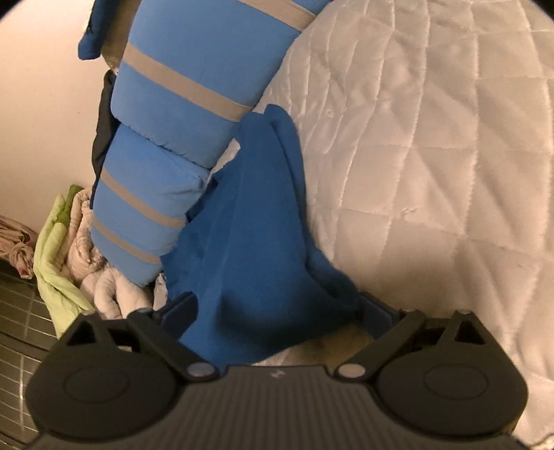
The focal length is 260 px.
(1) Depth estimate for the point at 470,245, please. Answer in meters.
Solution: 0.10 m
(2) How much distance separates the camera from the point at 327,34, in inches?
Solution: 10 in
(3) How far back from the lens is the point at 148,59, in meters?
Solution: 0.37 m
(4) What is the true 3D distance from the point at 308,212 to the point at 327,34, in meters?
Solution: 0.23 m
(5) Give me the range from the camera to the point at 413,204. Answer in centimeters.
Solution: 13 cm
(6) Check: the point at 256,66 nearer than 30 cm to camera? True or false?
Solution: false
